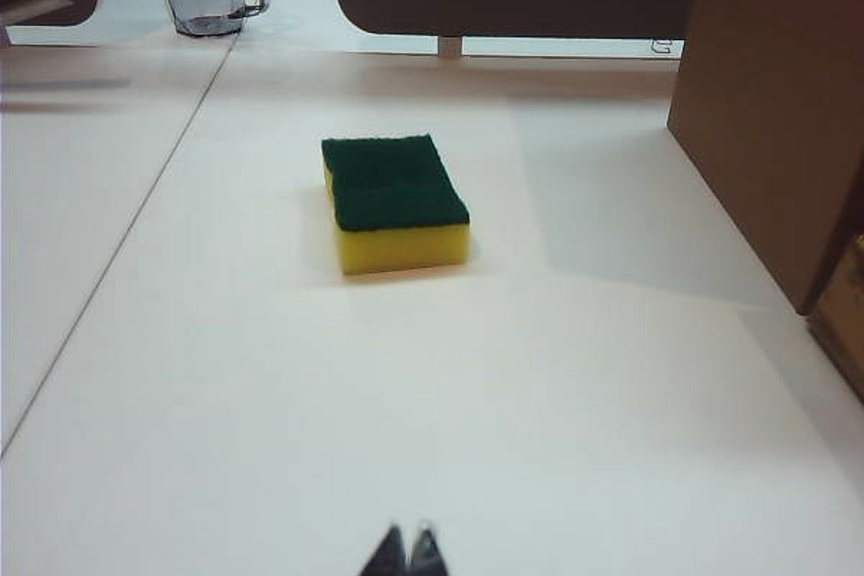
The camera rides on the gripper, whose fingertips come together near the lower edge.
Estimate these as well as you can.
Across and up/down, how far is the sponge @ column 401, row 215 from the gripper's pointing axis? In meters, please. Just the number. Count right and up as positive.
-0.031, -0.052
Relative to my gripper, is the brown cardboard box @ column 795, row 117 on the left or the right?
right
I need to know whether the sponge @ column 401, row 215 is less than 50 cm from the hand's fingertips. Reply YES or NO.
YES.
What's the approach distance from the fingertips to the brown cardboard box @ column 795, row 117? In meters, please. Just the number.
0.275
